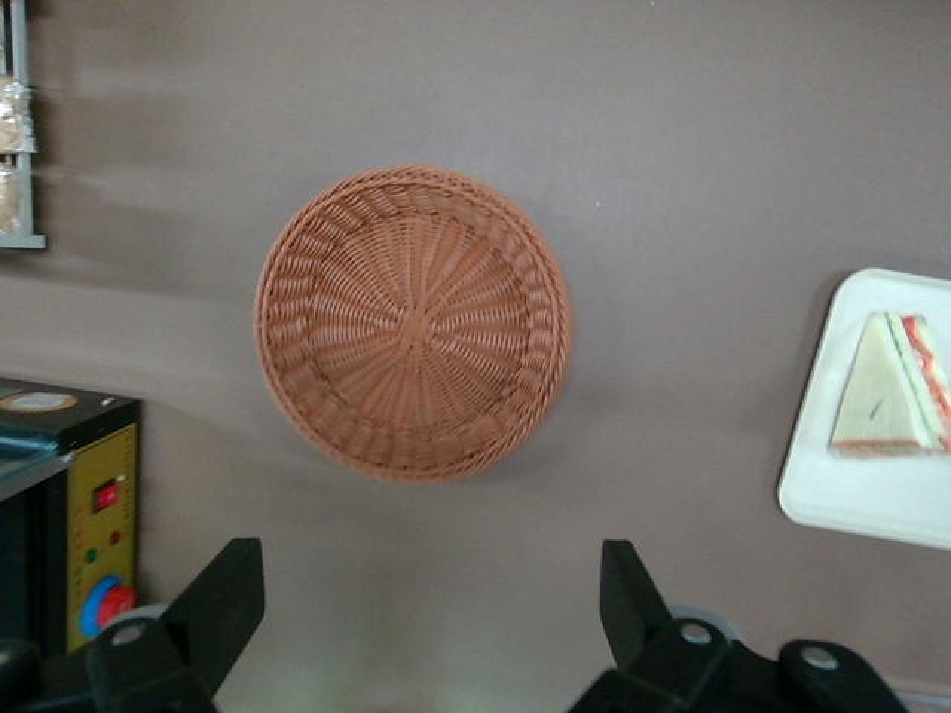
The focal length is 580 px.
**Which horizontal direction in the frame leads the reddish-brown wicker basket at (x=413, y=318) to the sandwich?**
right

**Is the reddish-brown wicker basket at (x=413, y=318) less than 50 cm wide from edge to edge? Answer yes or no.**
yes

